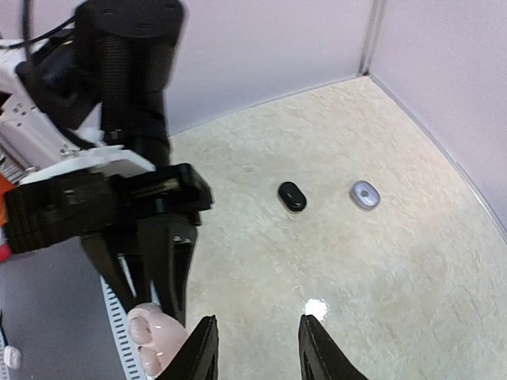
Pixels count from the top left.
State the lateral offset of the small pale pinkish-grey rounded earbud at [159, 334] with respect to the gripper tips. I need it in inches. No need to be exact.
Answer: 2in to the left.
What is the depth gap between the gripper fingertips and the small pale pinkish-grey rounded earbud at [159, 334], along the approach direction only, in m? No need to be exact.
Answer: 0.02m.
